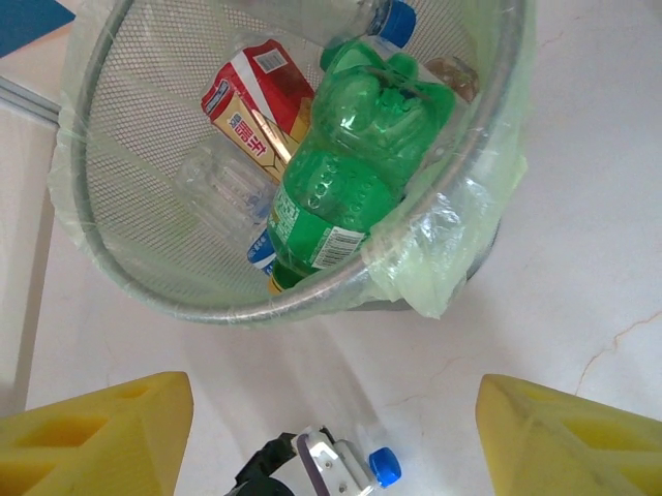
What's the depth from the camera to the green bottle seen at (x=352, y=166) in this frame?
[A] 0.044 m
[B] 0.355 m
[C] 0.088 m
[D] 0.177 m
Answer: [D]
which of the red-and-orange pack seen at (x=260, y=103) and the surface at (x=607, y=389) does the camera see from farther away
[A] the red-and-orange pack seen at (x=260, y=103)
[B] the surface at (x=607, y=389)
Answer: [B]
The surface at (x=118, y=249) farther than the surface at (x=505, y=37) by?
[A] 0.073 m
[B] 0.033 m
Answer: [A]
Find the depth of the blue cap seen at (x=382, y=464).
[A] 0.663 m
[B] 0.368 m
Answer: [B]
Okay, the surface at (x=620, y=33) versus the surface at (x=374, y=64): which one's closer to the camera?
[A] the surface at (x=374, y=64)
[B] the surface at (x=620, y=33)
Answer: [A]
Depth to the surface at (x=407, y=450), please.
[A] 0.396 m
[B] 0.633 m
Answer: [A]
